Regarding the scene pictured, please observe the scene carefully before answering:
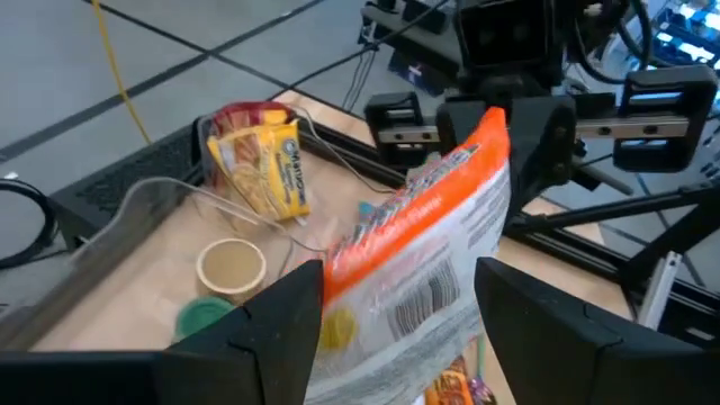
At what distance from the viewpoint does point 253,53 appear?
2626 mm

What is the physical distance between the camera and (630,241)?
235.7 centimetres

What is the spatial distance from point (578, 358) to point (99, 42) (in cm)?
282.8

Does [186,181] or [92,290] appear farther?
[186,181]

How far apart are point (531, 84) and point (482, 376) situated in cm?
36.6

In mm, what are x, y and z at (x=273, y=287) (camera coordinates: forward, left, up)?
(84, 21, -19)

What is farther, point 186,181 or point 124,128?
point 124,128

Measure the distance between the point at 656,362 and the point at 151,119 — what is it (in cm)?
212.3

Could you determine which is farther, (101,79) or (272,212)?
(101,79)

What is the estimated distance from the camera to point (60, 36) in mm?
2078

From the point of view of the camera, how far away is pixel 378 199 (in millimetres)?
623

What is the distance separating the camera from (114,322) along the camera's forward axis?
36.1 cm

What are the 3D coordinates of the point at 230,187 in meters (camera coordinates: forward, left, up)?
(0.446, 0.163, 0.023)

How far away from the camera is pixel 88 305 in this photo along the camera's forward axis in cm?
36.4

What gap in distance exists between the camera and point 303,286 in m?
0.085

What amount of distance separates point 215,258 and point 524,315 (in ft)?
0.953

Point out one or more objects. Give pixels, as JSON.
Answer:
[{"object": "packet", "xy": [438, 235]}]

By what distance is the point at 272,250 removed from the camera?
47.4 cm
